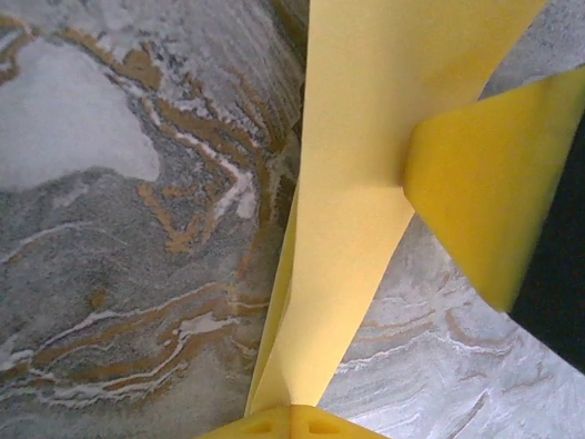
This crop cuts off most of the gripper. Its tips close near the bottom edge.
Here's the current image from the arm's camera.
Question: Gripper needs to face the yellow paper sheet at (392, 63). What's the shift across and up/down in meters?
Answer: right 0.020, up 0.071

